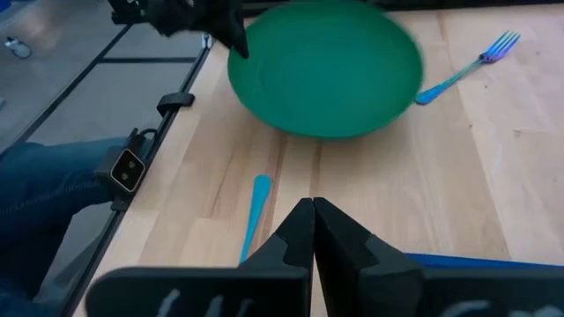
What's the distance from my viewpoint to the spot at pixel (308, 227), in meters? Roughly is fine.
0.08
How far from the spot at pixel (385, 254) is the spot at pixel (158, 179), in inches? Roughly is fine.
14
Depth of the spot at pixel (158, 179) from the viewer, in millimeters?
378
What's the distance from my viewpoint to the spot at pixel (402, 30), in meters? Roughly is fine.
0.37
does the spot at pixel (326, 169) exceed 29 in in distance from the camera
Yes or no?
no
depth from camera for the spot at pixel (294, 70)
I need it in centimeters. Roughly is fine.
40
